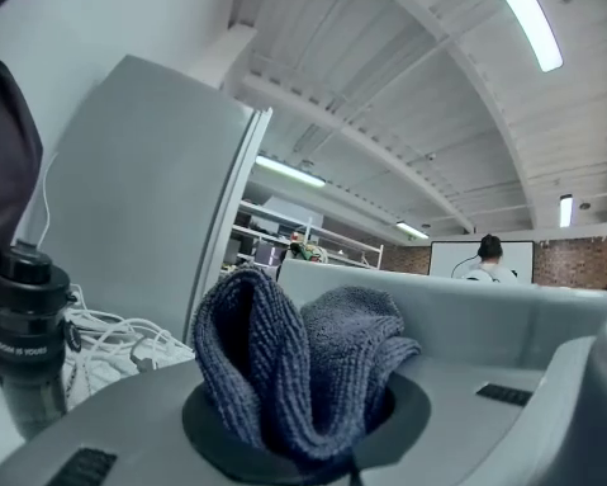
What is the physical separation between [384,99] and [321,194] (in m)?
2.463

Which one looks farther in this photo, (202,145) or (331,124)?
(331,124)

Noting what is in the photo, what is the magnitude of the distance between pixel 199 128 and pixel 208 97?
122 mm

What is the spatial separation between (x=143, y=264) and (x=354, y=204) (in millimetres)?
4120

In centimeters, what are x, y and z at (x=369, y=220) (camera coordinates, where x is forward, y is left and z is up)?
(442.7, -157.9, 54.6)

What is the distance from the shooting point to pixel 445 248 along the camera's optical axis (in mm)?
2030

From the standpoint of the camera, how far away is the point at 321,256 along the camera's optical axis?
1.694m

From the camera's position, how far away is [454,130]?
1715 millimetres

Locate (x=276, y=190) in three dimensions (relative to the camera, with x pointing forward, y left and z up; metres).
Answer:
(3.758, 0.538, 1.053)

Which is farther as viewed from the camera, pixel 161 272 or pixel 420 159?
pixel 420 159

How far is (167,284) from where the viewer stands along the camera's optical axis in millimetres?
446

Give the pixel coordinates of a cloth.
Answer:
(352, 357)

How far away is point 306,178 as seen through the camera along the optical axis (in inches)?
117.30

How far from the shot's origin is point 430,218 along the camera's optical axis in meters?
3.915

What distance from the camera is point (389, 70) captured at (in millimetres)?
1331

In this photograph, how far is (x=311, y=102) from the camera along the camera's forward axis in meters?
1.974

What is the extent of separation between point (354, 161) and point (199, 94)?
289.2cm

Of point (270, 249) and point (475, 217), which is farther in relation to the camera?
point (475, 217)
